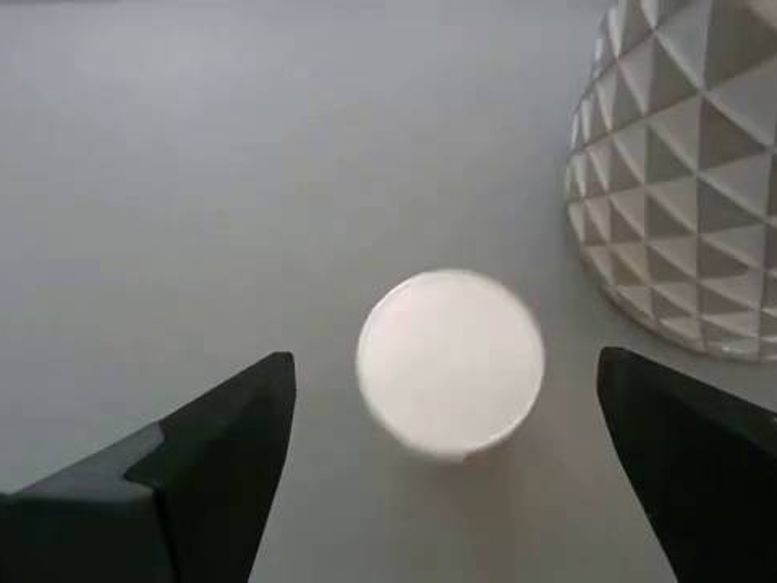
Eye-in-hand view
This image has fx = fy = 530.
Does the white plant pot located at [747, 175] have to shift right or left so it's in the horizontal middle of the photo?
Left
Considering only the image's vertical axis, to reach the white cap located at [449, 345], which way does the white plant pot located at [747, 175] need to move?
Down
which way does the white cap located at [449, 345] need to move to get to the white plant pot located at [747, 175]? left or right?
Right
